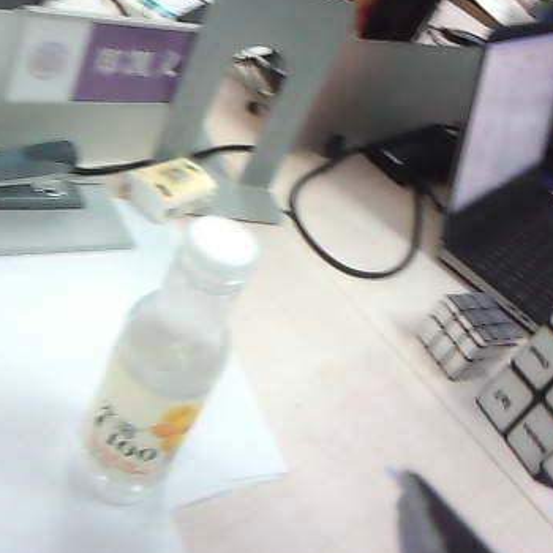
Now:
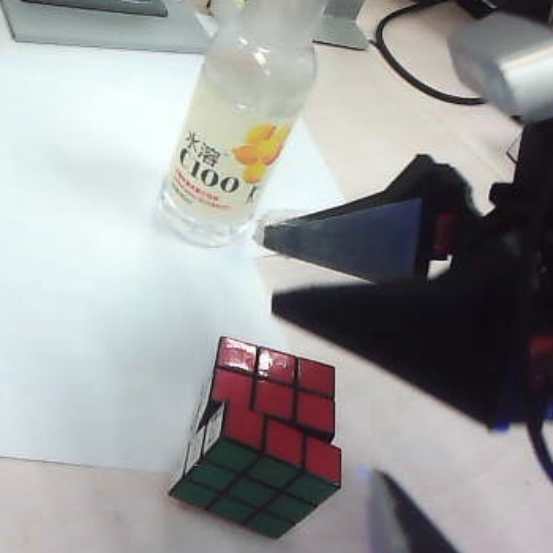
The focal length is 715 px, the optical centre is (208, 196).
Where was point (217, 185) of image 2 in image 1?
[134, 455]
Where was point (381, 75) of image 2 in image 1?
[295, 251]
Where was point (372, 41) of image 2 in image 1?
[286, 212]
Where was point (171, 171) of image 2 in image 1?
[87, 431]
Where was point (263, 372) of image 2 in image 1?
out of view
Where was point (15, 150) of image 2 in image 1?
out of view
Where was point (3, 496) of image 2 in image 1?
out of view
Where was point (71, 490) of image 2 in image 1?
out of view
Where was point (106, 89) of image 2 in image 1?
[21, 309]
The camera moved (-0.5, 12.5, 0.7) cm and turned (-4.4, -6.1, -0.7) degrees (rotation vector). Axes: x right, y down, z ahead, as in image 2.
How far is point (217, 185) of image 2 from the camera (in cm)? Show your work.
Same point in image 1: (134, 455)
Lens distortion: small
Corrected for the turn = (134, 455) rotated by (4.4, 6.1, 0.7) degrees = (209, 393)
Shift in y = 393 - 185 = 208 px
Pixels from centre = 393 - 196 = 197 px
Depth = (focal length * move down - pixels from centre * move ahead) / shift = (715 * 12.5 - 197 * 0.7) / 208 = (8937.5 - 137.9) / 208 = 8799.6 / 208 = 42.3 cm
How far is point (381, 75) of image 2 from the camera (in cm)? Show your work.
Same point in image 1: (295, 251)
Lens distortion: small
Corrected for the turn = (295, 251) rotated by (4.4, 6.1, 0.7) degrees = (373, 198)
Shift in y = 198 - 75 = 123 px
Pixels from centre = 198 - 196 = 2 px
Depth = (focal length * move down - pixels from centre * move ahead) / shift = (715 * 12.5 - 2 * 0.7) / 123 = (8937.5 - 1.4) / 123 = 8936.1 / 123 = 72.7 cm
